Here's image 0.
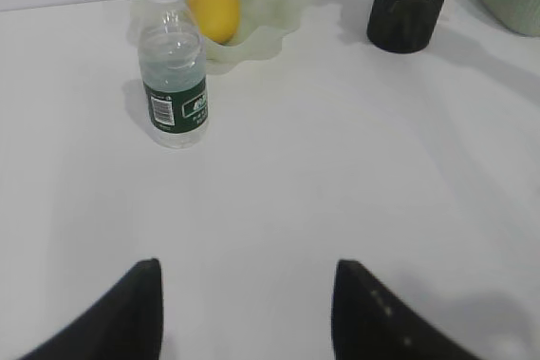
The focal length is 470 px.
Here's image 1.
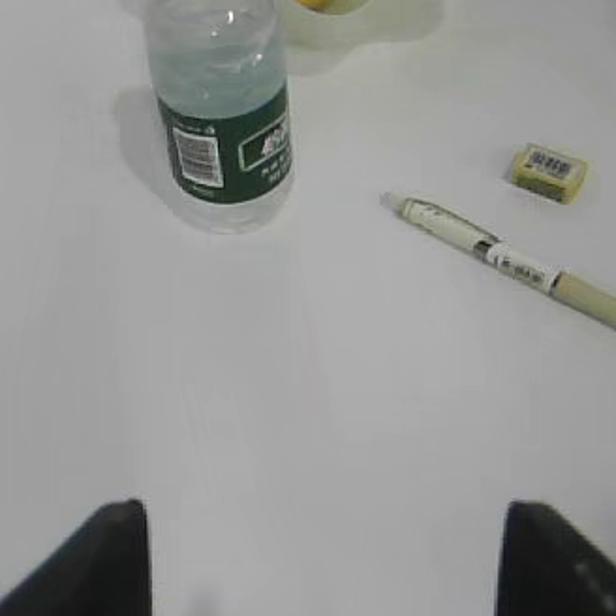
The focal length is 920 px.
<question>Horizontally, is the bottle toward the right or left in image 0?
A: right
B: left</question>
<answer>B</answer>
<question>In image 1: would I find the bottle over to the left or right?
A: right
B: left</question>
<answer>B</answer>
